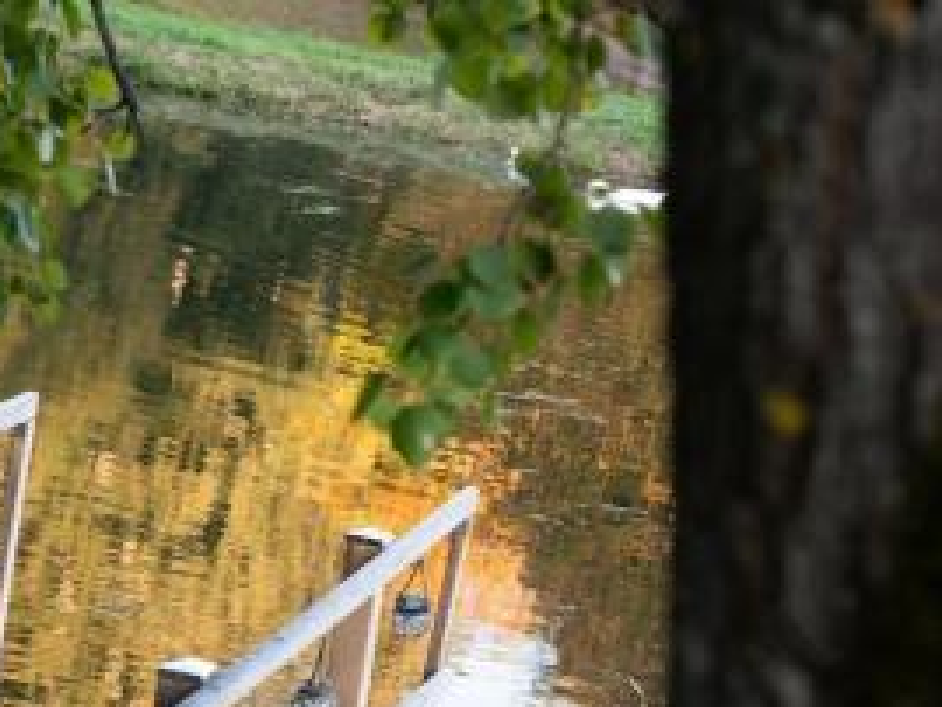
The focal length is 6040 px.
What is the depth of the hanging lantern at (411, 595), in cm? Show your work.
Edge pixels: (419, 562), (418, 635)
Real size ≈ 20.2 cm
Apparent size = √((419 − 418)² + (635 − 562)²) = 73 px
Depth = focal length × real size ÷ apparent size = 6040 × 20.2 ÷ 73 = 1671.3 cm
